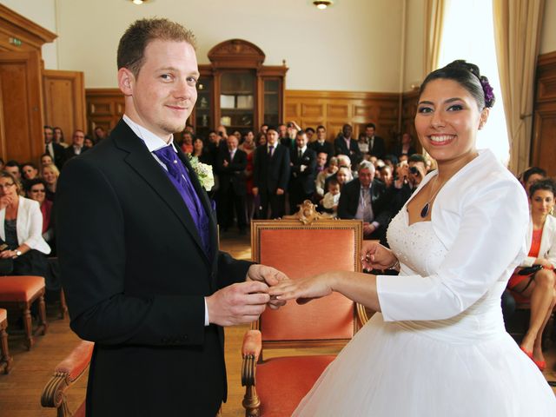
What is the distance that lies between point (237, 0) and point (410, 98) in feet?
13.9

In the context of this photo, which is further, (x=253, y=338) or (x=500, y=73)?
(x=500, y=73)

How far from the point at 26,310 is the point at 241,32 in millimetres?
8010

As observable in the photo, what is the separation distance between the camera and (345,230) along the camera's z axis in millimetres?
2486

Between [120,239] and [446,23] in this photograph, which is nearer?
[120,239]

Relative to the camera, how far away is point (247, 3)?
992cm

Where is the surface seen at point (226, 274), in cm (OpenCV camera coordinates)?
(-17, 21, 151)

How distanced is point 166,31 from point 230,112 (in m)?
8.79

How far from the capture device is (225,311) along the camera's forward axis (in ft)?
3.64

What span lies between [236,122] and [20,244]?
6.39 m

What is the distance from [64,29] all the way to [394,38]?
7079 mm

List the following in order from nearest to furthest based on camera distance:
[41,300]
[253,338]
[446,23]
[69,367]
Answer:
[69,367]
[253,338]
[41,300]
[446,23]

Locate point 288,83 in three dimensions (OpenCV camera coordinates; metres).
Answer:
(0.24, -2.74, 10.18)

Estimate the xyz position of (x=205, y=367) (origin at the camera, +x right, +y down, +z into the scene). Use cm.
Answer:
(-20, 44, 127)

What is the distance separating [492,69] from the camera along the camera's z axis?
6.50 meters

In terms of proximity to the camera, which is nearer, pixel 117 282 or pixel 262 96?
pixel 117 282

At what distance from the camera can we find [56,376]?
168cm

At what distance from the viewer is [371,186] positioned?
16.6ft

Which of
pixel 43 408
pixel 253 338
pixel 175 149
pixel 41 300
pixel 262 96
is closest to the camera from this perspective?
pixel 175 149

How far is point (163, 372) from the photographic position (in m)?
1.20

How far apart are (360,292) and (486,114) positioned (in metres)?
0.76

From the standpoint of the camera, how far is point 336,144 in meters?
9.07

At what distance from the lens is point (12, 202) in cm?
399
